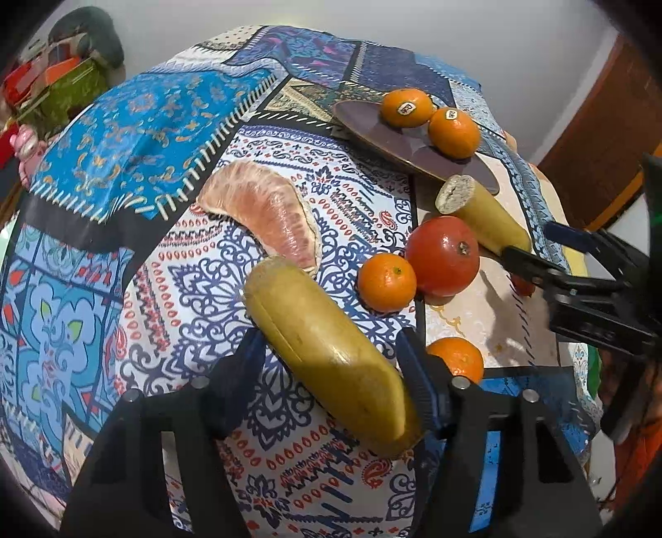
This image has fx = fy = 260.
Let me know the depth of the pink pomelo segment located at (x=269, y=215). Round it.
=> About 15 cm
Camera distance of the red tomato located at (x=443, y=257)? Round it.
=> About 13 cm
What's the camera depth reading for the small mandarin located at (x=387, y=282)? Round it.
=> About 13 cm
